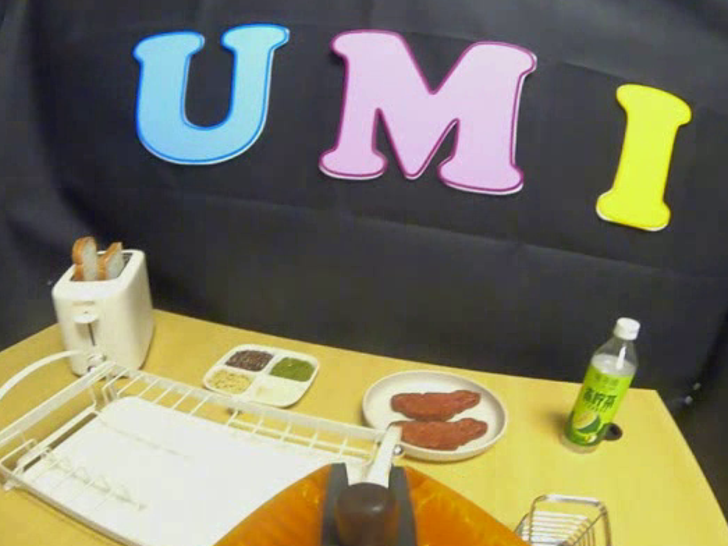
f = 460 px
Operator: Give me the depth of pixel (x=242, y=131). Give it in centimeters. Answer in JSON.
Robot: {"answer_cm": 76.9}
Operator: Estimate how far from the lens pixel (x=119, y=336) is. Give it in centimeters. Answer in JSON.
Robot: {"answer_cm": 58.4}
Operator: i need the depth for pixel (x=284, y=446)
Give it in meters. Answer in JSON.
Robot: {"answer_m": 0.502}
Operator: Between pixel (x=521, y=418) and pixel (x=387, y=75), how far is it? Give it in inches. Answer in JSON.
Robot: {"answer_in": 26.5}
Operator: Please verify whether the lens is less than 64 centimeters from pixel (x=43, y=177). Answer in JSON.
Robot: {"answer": false}
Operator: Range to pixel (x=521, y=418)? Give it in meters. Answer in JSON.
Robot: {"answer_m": 0.623}
